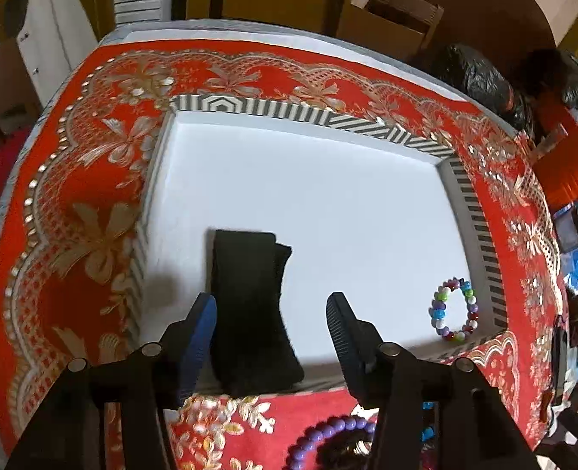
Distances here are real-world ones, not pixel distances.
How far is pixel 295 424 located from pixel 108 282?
16.6 centimetres

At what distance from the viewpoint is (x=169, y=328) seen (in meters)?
0.09

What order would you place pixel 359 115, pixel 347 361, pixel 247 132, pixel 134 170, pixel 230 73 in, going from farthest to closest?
pixel 359 115
pixel 230 73
pixel 247 132
pixel 134 170
pixel 347 361

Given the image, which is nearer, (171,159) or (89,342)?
(89,342)

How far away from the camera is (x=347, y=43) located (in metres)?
0.41

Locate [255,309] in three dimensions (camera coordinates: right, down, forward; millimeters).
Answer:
(-19, 43, 149)

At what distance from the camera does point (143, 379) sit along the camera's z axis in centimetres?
6.0

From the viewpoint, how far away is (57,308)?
13.2 centimetres

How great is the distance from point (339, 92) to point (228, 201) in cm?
23.2

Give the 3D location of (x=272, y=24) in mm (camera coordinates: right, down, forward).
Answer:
(-43, -694, 667)

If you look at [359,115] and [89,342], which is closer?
[89,342]

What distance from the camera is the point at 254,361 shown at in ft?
0.43

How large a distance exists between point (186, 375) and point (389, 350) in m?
0.07

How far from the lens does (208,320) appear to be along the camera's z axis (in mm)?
102

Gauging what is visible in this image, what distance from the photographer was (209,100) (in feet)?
0.67

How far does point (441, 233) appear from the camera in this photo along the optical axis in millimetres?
257

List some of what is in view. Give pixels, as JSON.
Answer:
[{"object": "multicoloured bead bracelet", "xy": [455, 310]}, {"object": "black band", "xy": [249, 294]}, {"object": "purple bead bracelet", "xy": [311, 444]}]

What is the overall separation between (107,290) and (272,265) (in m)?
0.12
